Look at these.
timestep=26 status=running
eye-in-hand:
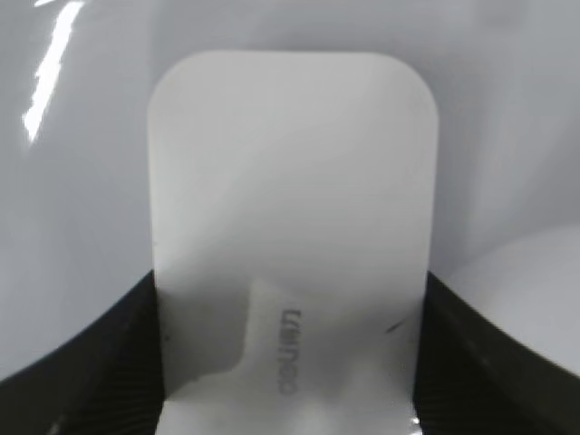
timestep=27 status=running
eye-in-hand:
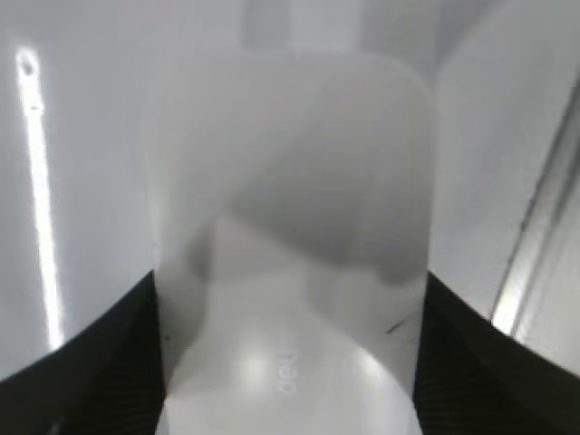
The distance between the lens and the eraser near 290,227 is 95 mm.
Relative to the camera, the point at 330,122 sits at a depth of 91 mm.
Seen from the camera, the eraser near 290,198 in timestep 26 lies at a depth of 94 mm.
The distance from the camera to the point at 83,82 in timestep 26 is 127 mm.
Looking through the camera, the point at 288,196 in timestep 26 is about 94 mm away.
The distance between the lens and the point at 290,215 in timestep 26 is 95 mm.
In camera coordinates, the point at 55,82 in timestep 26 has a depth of 128 mm.
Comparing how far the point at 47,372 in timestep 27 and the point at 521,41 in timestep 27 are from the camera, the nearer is the point at 47,372 in timestep 27.
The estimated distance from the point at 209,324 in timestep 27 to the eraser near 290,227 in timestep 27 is 29 mm.
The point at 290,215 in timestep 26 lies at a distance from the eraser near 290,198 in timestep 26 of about 4 mm.
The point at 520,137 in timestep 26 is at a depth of 122 mm.
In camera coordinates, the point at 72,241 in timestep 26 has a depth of 142 mm.
